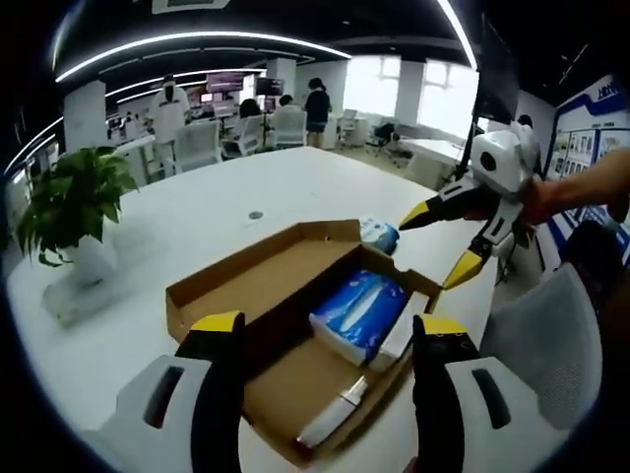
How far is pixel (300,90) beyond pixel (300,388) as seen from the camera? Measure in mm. 5585
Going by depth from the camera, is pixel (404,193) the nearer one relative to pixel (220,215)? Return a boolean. false
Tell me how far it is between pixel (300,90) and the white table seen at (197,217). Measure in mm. 7004
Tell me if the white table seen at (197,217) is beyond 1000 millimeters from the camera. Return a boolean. false
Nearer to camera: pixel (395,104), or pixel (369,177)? pixel (369,177)
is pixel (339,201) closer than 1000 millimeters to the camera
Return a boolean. true
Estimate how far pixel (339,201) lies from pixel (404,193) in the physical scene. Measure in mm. 289
